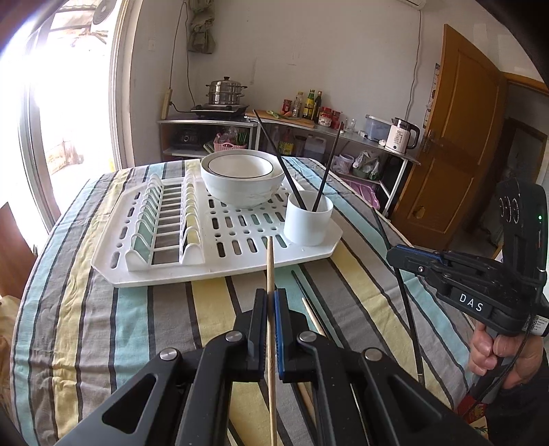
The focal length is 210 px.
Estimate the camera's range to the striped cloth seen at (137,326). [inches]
7.4 inches
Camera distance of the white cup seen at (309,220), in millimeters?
286 millimeters
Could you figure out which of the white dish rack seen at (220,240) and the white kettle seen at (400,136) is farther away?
the white kettle
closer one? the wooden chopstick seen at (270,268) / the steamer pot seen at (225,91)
the wooden chopstick
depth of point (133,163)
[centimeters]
111.9 centimeters
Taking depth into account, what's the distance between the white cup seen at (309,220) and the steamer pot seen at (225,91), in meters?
1.380 meters
